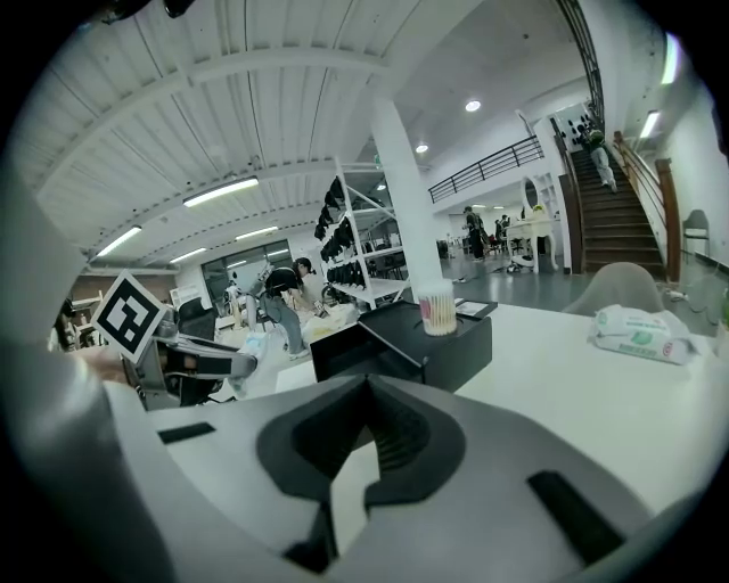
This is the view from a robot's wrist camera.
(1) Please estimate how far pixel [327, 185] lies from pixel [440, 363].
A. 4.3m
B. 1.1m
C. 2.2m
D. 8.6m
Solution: A
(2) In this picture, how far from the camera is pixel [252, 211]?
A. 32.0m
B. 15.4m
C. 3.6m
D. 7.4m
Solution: C
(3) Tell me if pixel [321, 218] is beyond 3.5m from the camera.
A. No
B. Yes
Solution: A
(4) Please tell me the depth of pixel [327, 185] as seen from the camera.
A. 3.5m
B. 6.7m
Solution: A
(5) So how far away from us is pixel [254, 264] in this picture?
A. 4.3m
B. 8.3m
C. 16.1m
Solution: A
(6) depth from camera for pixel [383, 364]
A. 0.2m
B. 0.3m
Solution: B
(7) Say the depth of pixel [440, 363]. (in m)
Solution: 0.2m.
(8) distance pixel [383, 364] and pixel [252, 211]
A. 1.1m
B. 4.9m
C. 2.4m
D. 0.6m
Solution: B
